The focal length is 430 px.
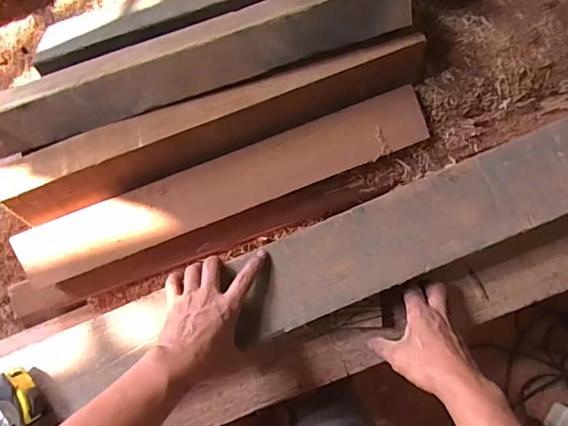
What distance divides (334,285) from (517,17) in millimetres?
691

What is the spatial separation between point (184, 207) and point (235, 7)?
37.0 centimetres

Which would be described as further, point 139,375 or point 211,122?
point 211,122

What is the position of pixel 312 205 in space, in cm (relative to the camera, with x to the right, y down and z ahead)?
(5.4, -1.5, 84.4)

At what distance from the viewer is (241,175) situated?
76.7cm

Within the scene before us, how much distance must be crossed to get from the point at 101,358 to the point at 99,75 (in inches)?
17.02

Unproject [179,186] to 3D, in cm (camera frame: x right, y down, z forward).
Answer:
(-18.7, -4.7, 75.7)

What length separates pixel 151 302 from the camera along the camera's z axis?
0.56 metres

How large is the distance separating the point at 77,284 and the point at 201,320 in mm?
435

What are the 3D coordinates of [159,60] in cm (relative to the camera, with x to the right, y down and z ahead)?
(-20.0, -24.4, 67.9)

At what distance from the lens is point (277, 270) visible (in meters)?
0.56

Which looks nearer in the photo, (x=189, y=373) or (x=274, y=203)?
(x=189, y=373)

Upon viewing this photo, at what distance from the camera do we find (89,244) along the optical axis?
765 millimetres

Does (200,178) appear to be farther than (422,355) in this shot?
Yes

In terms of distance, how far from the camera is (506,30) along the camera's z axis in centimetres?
86.0

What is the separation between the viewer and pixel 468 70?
0.82m

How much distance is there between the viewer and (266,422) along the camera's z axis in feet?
3.90

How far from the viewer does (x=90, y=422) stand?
0.35 metres

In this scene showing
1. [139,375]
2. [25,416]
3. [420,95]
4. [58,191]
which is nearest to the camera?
[139,375]

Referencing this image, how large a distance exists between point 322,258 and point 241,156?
0.28 meters

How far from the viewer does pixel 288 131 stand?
0.79 m

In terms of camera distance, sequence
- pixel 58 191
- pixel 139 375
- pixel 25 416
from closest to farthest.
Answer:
1. pixel 139 375
2. pixel 25 416
3. pixel 58 191

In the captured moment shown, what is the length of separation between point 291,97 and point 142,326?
17.16 inches
